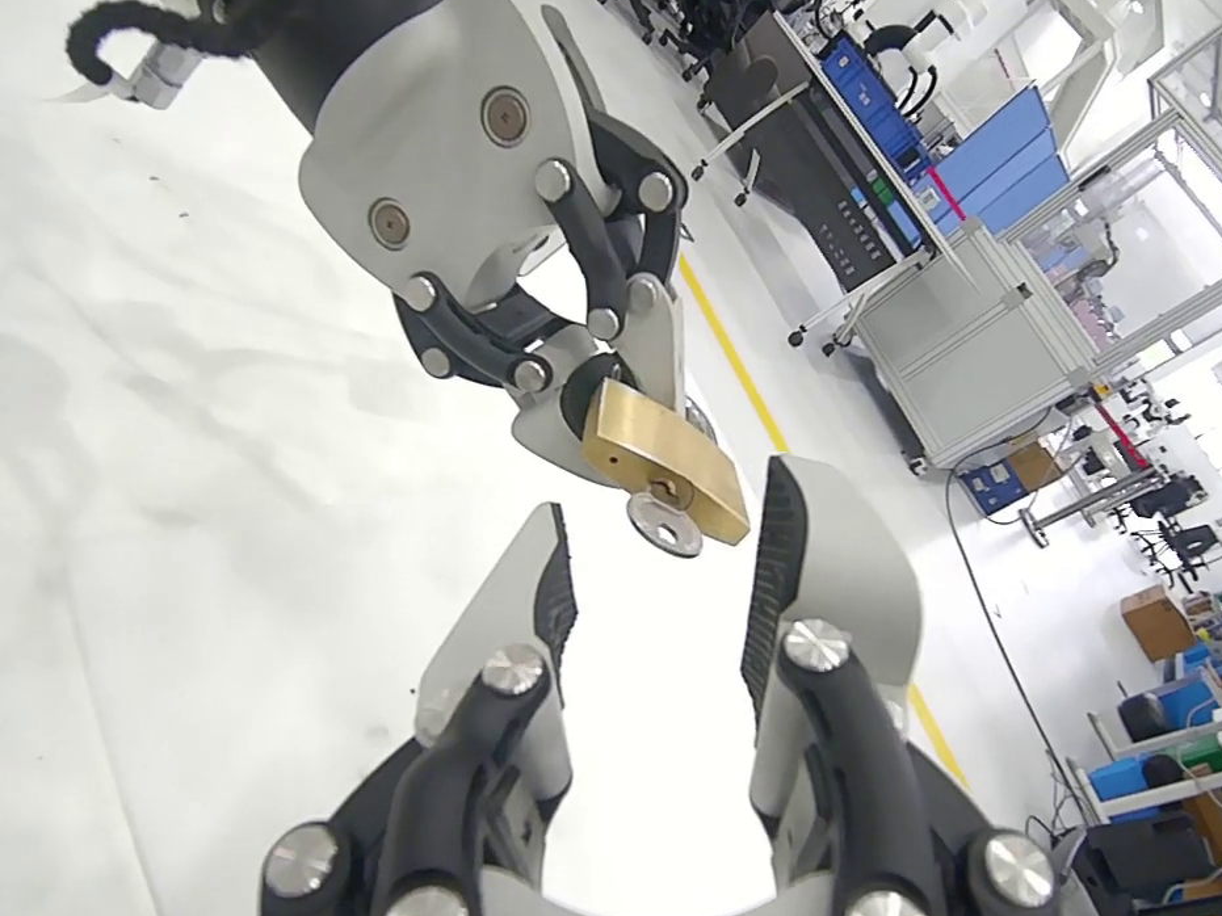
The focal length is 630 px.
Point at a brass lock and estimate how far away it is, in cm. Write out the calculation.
Pixel: (638, 441)
Endpoints: (586, 415), (745, 505)
Size in pixels = √((745 − 586)² + (505 − 415)²) = 183 px
True size ≈ 4.7 cm
Distance from the camera = focal length × true size ÷ size in pixels = 630 × 4.7 ÷ 183 = 16.2 cm
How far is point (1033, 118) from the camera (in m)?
5.099
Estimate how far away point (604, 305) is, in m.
0.151
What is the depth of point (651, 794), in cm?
29.5
